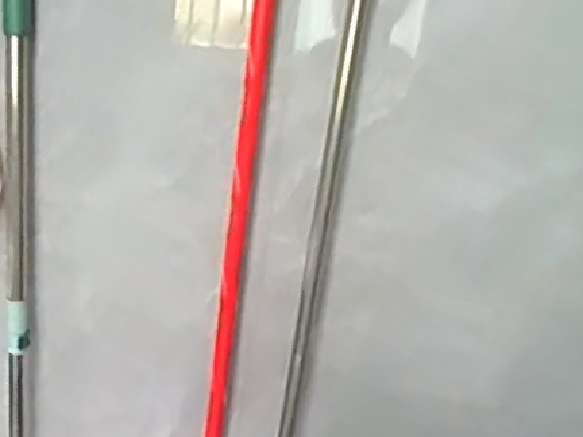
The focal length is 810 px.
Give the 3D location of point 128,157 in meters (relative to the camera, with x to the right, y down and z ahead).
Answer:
(-0.196, -0.075, 0.967)

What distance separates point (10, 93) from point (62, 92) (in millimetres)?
62

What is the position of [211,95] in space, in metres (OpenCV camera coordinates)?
(-0.093, -0.138, 0.926)

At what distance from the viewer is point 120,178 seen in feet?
3.21

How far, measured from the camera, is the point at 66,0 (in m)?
0.91

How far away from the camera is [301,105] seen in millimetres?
918

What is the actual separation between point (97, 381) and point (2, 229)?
0.24 m

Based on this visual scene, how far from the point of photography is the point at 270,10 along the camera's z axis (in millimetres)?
858

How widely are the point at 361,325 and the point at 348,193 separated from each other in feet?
0.59

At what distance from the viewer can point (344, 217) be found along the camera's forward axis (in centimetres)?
99.4

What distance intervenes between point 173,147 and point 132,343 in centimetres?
25.9

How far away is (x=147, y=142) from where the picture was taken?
0.96 metres

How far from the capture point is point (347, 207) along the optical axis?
0.99 meters

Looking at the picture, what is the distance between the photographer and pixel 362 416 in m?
1.14

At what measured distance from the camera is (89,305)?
1016 mm

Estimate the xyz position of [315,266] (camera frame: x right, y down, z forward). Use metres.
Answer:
(0.021, 0.054, 0.932)

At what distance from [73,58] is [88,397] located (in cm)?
44.1

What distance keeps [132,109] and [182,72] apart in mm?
76
